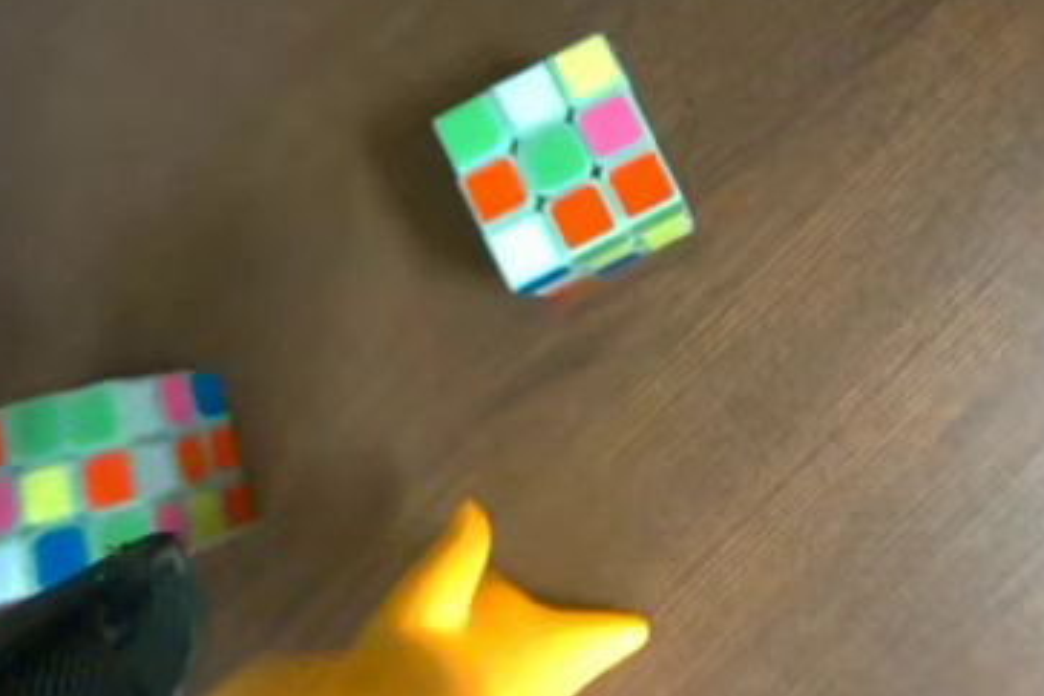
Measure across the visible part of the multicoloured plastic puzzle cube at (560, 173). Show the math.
Physical size ≈ 5.5 cm
Endpoints: (473, 215), (647, 133)
Size in the image = √((647 - 473)² + (215 - 133)²) = 192 px
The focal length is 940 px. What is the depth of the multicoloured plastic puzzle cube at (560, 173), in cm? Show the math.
Depth = focal length × physical size / size in the image = 940 × 5.5 / 192 = 26.9 cm
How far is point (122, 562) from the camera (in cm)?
8.4
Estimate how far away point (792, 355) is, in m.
0.310
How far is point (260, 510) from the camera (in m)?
0.321
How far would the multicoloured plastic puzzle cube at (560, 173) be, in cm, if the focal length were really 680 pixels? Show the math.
Depth = focal length × physical size / size in the image = 680 × 5.5 / 192 = 19.5 cm
